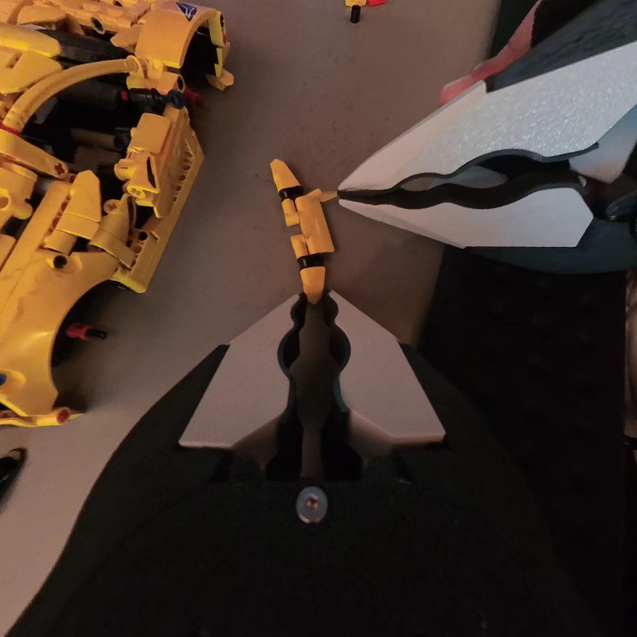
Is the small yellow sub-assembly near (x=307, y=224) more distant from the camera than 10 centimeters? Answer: Yes
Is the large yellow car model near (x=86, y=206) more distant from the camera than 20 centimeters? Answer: No
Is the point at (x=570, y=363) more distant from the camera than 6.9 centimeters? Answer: Yes
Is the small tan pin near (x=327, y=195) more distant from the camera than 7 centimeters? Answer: Yes
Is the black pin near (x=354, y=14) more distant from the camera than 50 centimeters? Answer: No
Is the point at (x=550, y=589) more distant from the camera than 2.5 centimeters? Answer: Yes
